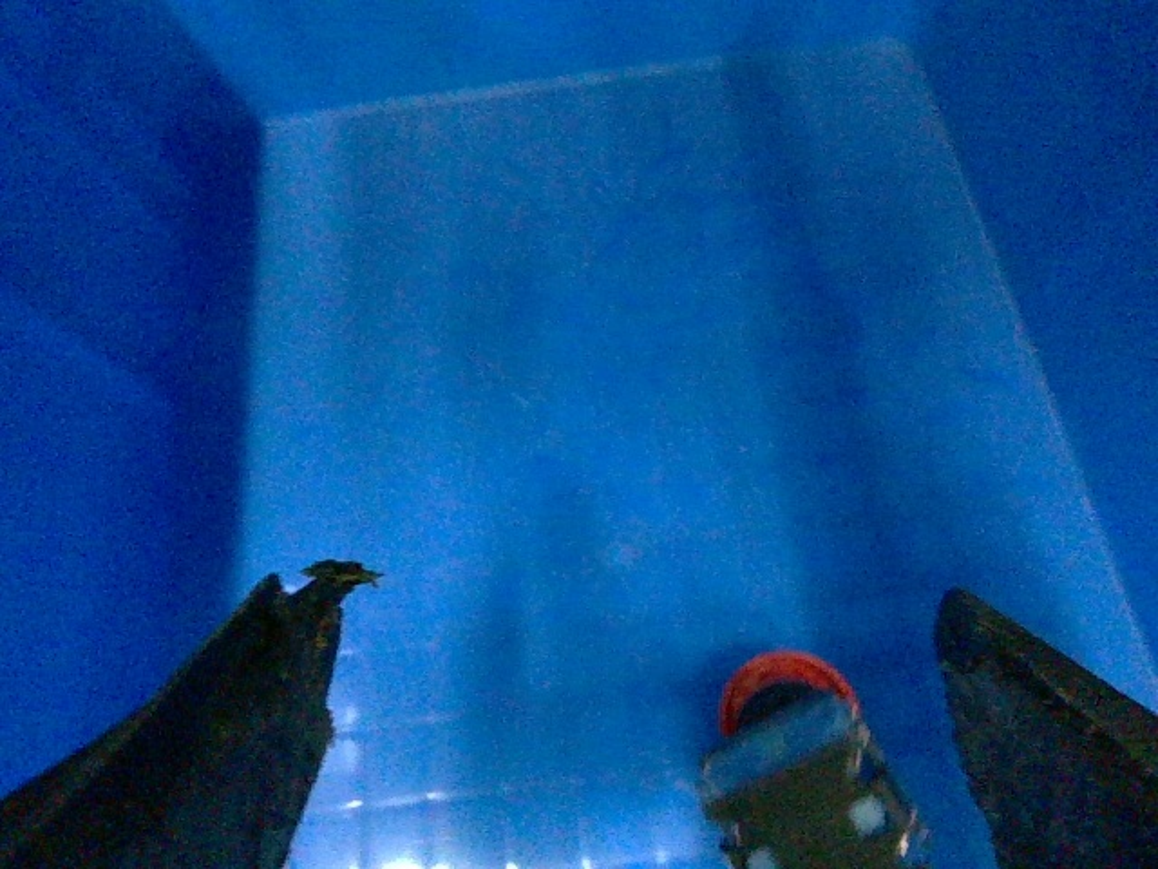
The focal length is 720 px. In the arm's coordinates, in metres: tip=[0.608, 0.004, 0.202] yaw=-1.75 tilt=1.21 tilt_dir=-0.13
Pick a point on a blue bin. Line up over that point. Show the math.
Blue bin: pixel (545, 364)
Where the gripper would land: (657, 826)
Gap right in the image ≈ -0.034 m
Gap up in the image ≈ 0.152 m
Image right, in the arm's axes = (cos(yaw), sin(yaw)) = (cos(-1.75), sin(-1.75)) = (-0.178, -0.984)
Image up, in the arm's axes = (-sin(yaw), cos(yaw)) = (0.984, -0.178)
Move = gap right × image right + gap up × image up = -0.034 × (-0.178, -0.984) + 0.152 × (0.984, -0.178) = (0.156, 0.006) m
Goal = tip + move = (0.608, 0.004) + (0.156, 0.006) = (0.764, 0.010) m
Distance to move = √(0.156² + 0.006²) = 0.156 m
Lined up before moving (within 0.02 m)? 0.156 ≥ 0.02, so no
